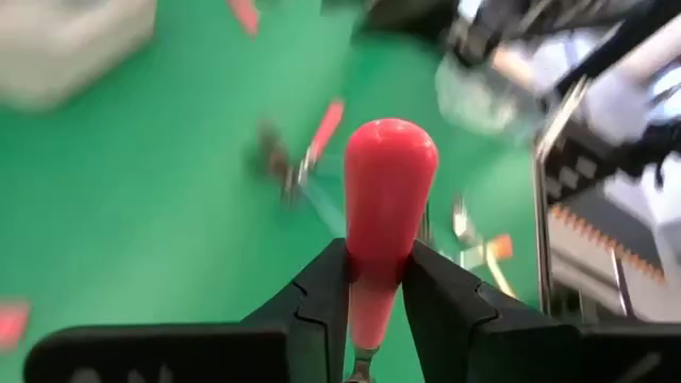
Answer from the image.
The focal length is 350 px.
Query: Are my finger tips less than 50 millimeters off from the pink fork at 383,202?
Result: yes
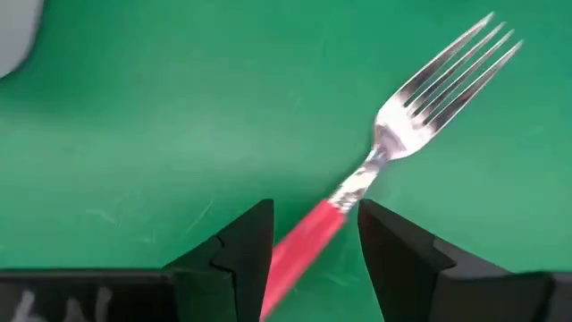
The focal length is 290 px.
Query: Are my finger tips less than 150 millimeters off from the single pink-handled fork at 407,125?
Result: yes
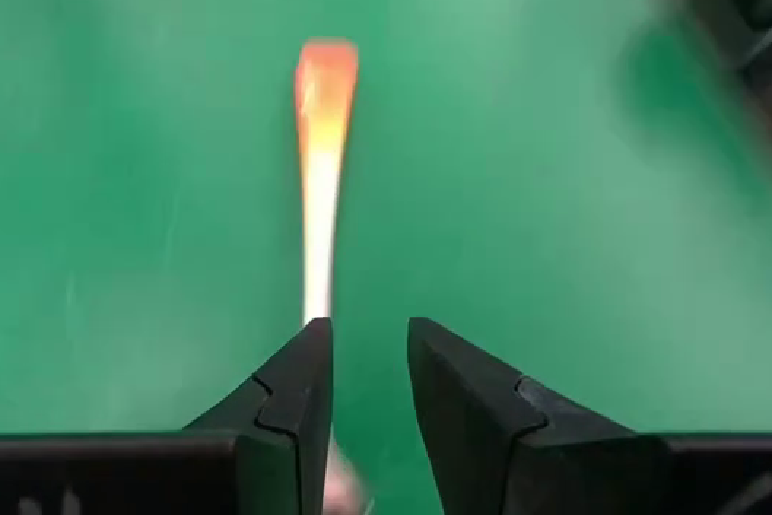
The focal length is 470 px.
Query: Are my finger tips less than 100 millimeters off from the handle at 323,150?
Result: yes
